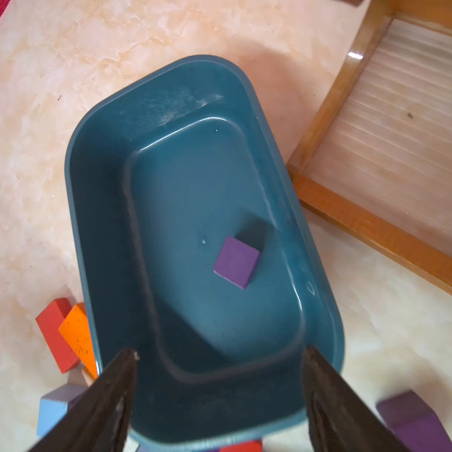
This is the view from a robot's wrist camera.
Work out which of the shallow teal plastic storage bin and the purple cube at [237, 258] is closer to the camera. purple cube
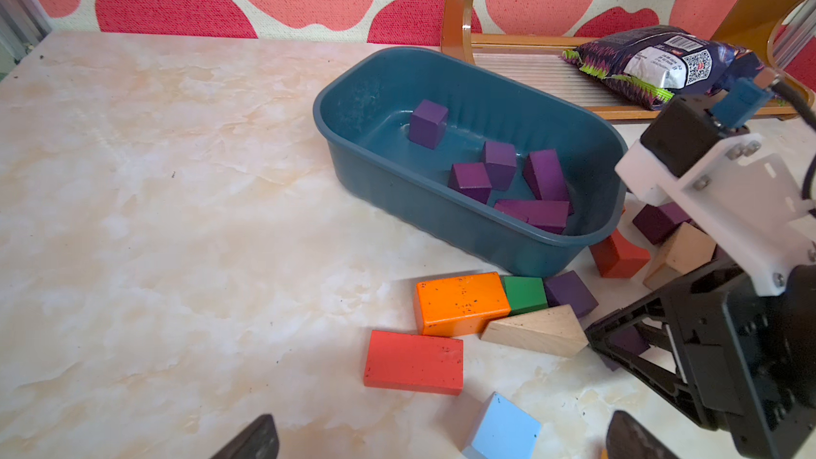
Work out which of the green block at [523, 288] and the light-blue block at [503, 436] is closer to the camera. light-blue block
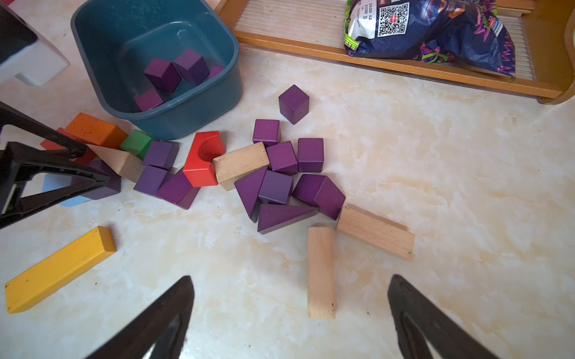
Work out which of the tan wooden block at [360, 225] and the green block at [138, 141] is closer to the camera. tan wooden block
